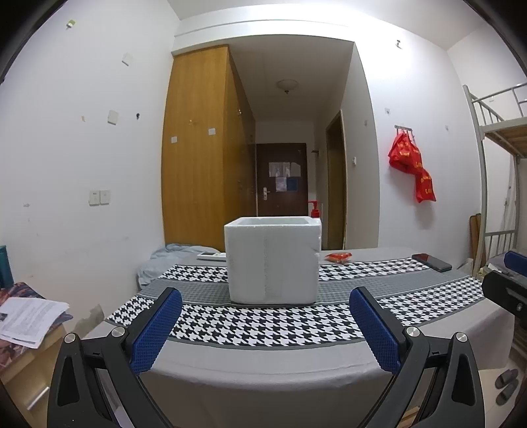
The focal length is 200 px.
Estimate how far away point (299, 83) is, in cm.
224.8
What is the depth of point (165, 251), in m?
1.582
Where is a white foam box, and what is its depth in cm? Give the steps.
Location: (271, 253)
Endpoints: (226, 260), (318, 260)
Span in the image = 318 - 226 = 92 px
Physical span ≈ 17.3 cm
Distance = focal length * physical span / span in the image = 200 * 17.3 / 92 = 37.6 cm
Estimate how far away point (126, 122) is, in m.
1.029
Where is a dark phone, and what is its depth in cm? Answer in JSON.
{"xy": [430, 262], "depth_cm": 49.1}
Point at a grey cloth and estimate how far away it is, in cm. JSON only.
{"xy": [202, 387], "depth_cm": 19.0}
